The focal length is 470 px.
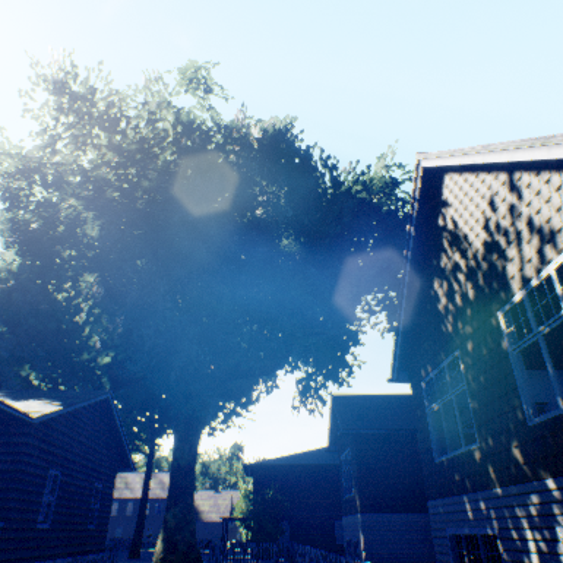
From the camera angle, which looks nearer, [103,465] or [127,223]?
[103,465]

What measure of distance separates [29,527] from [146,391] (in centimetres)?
1887

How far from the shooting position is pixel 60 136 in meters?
23.6

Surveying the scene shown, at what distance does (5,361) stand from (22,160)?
39533 mm

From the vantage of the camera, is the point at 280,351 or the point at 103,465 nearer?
the point at 103,465

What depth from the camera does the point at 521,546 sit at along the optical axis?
8.72 metres

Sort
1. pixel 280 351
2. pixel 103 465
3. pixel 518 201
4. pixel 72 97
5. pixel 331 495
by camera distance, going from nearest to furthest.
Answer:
pixel 518 201 → pixel 103 465 → pixel 72 97 → pixel 280 351 → pixel 331 495

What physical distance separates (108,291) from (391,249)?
18.2 metres

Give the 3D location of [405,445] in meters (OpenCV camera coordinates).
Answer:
(5.94, 7.69, 23.59)

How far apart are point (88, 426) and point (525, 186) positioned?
58.2 ft

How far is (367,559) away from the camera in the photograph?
70.6ft

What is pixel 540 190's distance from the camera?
7649 mm

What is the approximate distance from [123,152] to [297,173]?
10776 mm

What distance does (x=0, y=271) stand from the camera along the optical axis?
25438mm

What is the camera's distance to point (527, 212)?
8.06 meters

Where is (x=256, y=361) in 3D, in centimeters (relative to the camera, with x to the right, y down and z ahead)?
(-171, 518, 3221)

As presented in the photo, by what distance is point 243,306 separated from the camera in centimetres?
2874

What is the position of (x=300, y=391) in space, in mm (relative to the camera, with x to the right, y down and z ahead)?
(1472, 8515, 38758)

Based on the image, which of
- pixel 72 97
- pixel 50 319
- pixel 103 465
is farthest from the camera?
pixel 72 97

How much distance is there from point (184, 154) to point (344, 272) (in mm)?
12681

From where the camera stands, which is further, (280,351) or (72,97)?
(280,351)

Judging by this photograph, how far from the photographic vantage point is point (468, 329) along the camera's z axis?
10539 millimetres

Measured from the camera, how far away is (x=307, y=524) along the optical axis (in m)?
42.8
